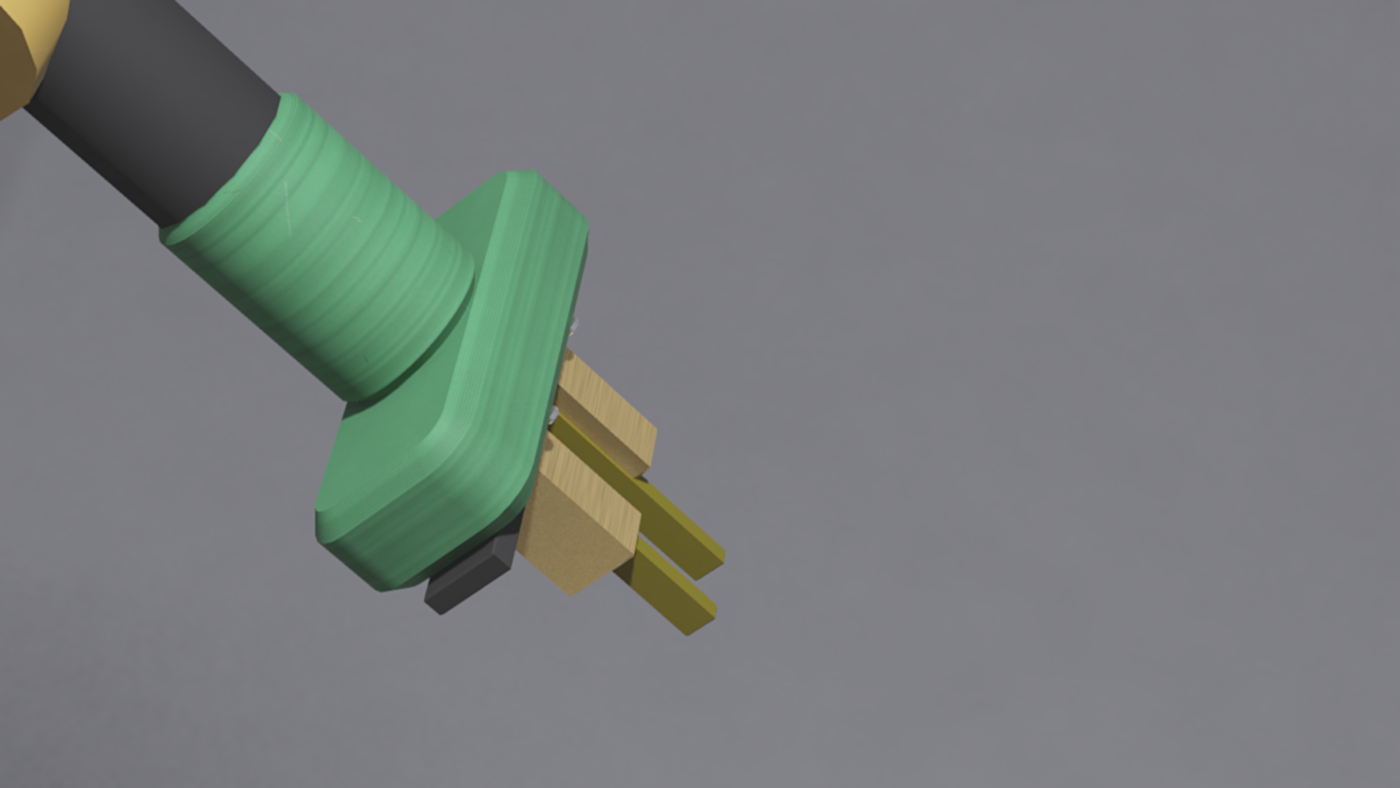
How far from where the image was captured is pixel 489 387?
0.700 m

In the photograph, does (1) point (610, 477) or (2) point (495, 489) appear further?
(1) point (610, 477)

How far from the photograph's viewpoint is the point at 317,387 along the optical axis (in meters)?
2.269

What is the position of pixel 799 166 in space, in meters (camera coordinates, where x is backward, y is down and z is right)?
(-2.440, -0.172, 0.075)

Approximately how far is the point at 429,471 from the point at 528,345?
4.8cm

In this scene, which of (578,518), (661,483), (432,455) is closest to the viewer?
(432,455)

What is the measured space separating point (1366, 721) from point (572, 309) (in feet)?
5.082

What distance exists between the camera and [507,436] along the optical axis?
69.6 centimetres

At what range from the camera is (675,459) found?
7.436ft

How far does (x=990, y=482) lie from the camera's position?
228.5 cm

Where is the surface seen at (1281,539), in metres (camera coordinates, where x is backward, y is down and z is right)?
(-2.284, 0.103, 0.411)

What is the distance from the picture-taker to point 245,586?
2165 mm

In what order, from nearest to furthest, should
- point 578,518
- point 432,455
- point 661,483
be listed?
point 432,455 < point 578,518 < point 661,483

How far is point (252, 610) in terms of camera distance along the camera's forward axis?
7.068 ft

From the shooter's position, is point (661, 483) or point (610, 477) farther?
point (661, 483)

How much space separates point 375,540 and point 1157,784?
1519 mm

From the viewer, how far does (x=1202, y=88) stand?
2.535 metres

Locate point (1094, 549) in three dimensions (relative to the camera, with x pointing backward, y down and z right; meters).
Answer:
(-2.261, 0.109, 0.276)

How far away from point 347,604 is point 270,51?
0.499 m

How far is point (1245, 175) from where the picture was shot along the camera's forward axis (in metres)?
2.485

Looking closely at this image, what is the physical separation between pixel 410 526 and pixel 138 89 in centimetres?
11.0

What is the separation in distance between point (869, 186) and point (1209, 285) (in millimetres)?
265
